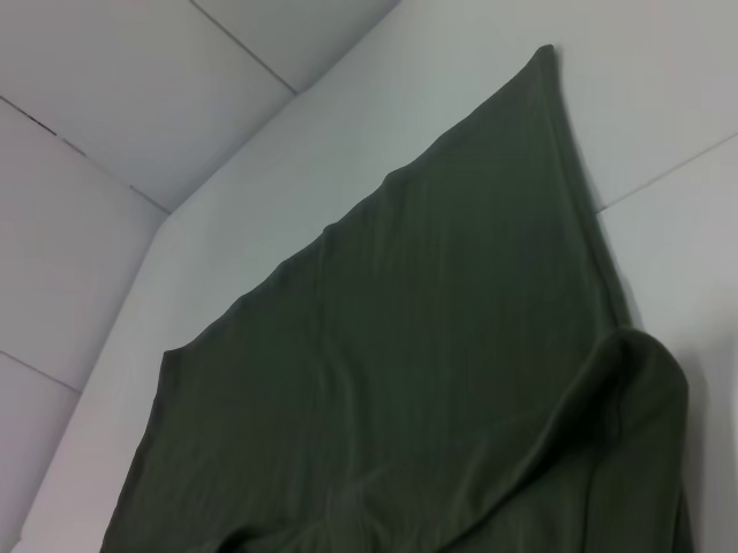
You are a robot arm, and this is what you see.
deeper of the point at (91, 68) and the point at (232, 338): the point at (91, 68)
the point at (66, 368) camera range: 105.3 centimetres
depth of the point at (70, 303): 110.2 centimetres
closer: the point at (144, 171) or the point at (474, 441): the point at (474, 441)
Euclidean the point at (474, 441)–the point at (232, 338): 39.4 centimetres
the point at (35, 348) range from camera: 103.3 centimetres
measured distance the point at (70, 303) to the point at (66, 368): 10.8 centimetres
